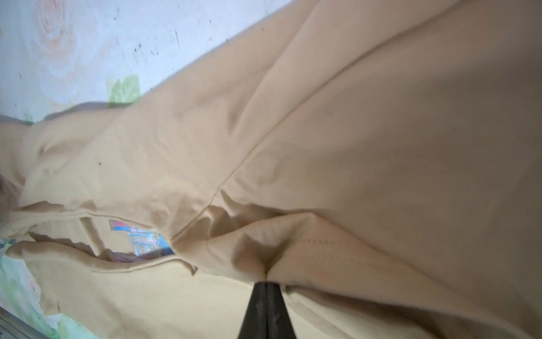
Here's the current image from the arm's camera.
Of the surface at <78, 147> and the surface at <402, 13>, the camera is farther from the surface at <78, 147>.
Comparing how far the surface at <329, 166> and the neck label at <147, 243> are from the camera, the farther is the neck label at <147, 243>.
The estimated depth of the surface at <409, 146> from the camera is 77 mm.
